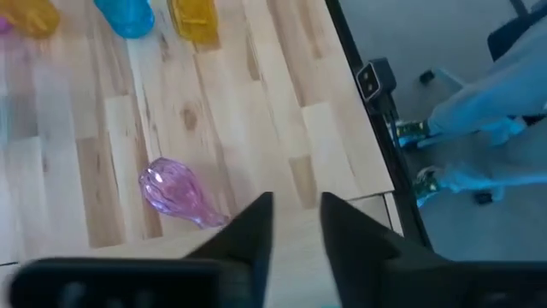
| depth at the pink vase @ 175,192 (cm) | 31 |
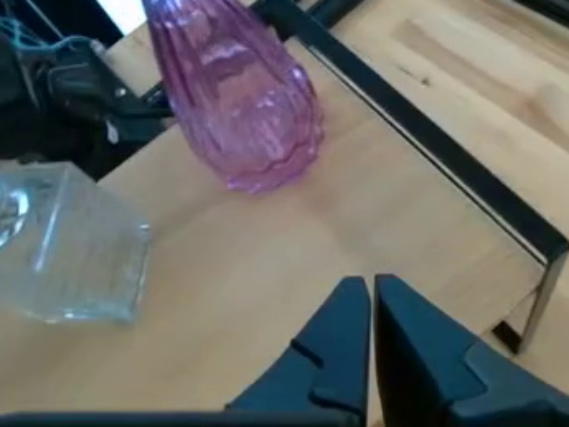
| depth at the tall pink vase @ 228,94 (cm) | 23 |
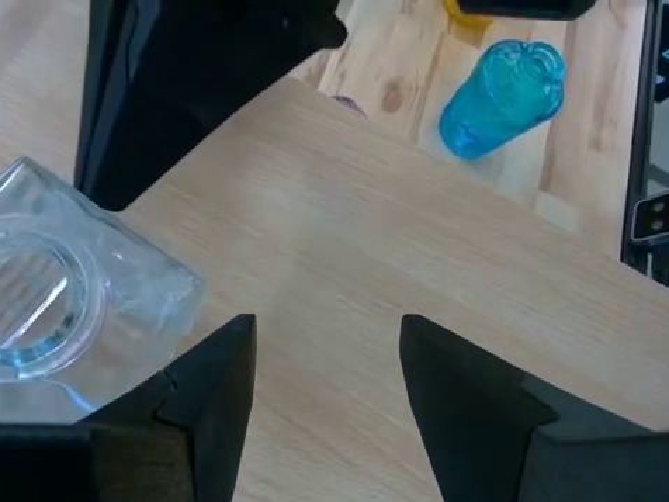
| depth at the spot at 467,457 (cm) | 8 |
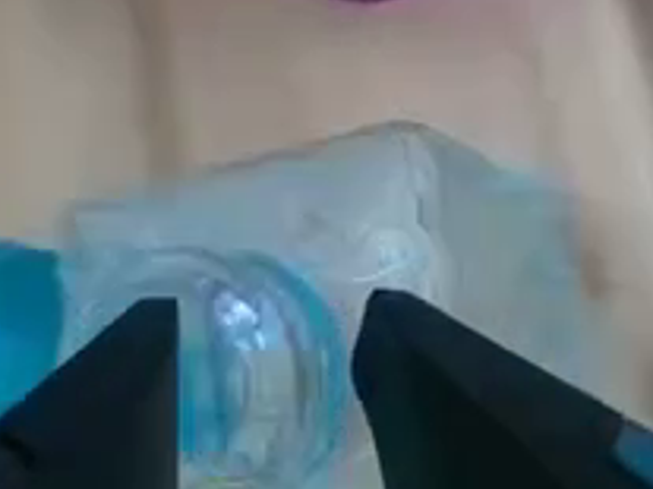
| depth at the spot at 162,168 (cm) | 20 |
